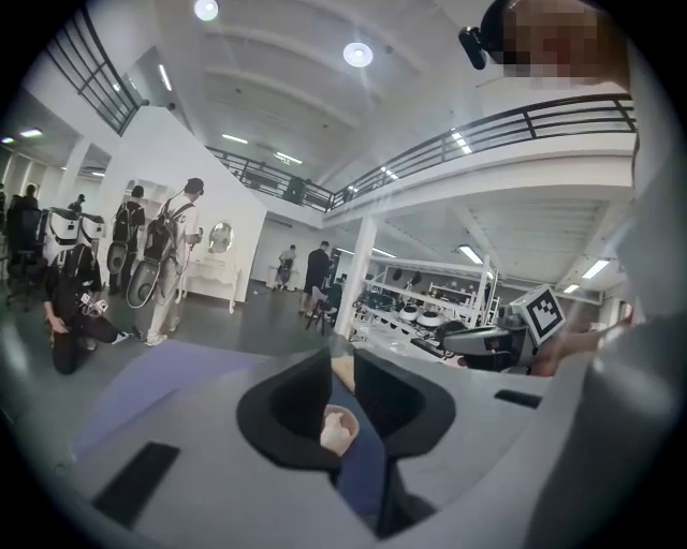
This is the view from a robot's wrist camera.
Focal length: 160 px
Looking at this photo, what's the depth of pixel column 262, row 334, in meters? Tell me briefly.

It's about 2.22 meters away.

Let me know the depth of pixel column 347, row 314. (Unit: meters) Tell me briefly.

About 3.04 meters.

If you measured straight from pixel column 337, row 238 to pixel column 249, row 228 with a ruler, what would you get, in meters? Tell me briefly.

About 3.52 meters.

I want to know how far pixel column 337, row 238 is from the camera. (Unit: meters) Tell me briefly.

5.96 meters from the camera.

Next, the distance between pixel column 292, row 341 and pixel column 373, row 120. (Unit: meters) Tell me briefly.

Best guess: 5.76 meters.

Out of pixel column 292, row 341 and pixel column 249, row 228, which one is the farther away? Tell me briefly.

Pixel column 249, row 228 sits farther back.

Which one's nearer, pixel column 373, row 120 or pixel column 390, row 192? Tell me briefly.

The closer one is pixel column 390, row 192.

